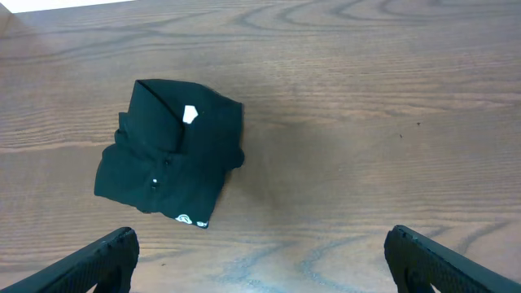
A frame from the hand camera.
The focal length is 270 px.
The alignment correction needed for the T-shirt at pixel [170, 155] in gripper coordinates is 13.0cm left and 10.4cm down.
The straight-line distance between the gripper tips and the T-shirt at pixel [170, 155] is 31.0cm.
